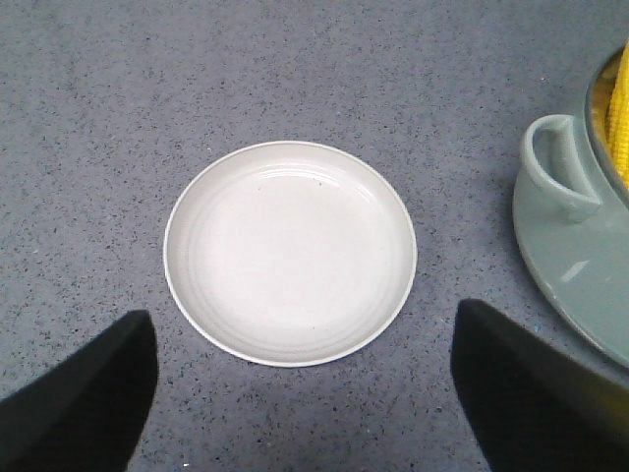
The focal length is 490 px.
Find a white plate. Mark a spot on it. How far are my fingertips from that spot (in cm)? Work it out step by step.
Where the fingertips would meet: at (305, 337), depth ≈ 12.0 cm
White plate: at (291, 250), depth ≈ 39.8 cm
Forward = object depth - fingertip depth = 39.8 - 12.0 = 27.8 cm
Right of the fingertips ≈ -1.1 cm
Down from the fingertips ≈ -0.2 cm
Straight-line distance = √(forward² + right² + down²) = √(27.8² + (-1.1)² + (-0.2)²) = 27.8 cm
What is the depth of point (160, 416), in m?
0.34
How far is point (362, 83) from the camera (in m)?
0.52
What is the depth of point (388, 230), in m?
0.40
